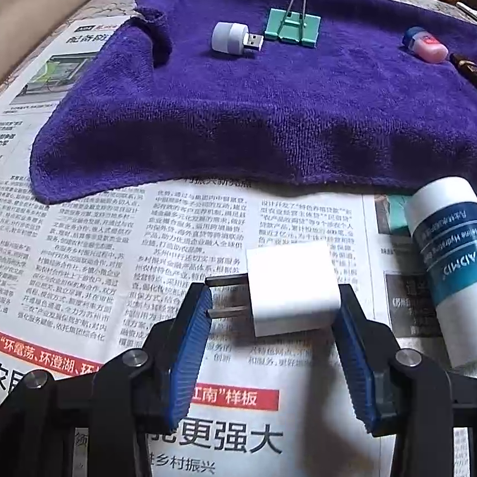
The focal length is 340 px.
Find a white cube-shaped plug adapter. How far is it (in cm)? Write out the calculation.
Pixel: (292, 282)
Edge pixels: (249, 293), (337, 282)
Apparent span = sqrt((337 - 249)**2 + (293 - 282)**2) = 89 px
Real span ~ 2.8 cm
Distance = focal length * real span / apparent span = 340 * 2.8 / 89 = 10.7 cm
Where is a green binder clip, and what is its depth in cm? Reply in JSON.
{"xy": [292, 27], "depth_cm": 24.6}
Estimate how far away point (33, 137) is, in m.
0.17
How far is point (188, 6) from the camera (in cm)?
25.3
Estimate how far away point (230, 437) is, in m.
0.10
